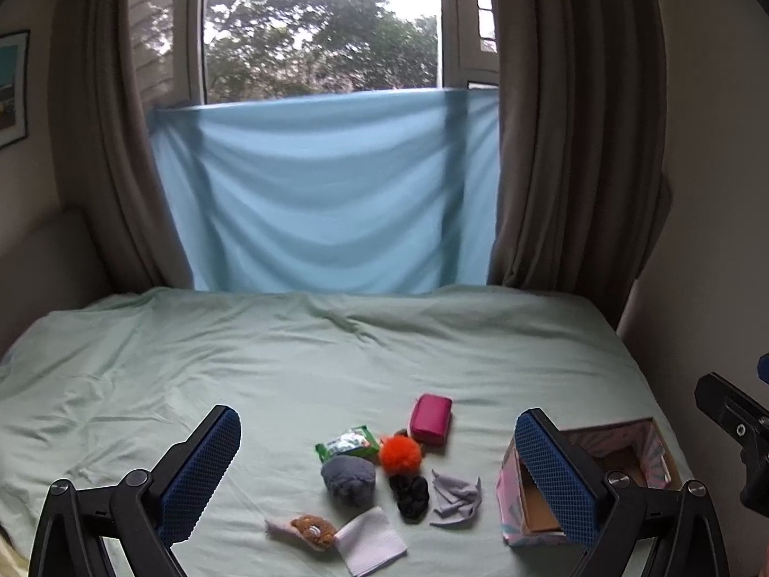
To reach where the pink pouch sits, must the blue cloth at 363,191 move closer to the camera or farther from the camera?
Closer

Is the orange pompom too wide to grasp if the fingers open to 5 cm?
Yes

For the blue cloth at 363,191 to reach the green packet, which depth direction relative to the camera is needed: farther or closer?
Closer

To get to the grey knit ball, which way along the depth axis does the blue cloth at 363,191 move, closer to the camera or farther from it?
Closer

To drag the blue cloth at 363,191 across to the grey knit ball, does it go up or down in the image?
Down

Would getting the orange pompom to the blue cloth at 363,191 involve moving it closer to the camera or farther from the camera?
Farther

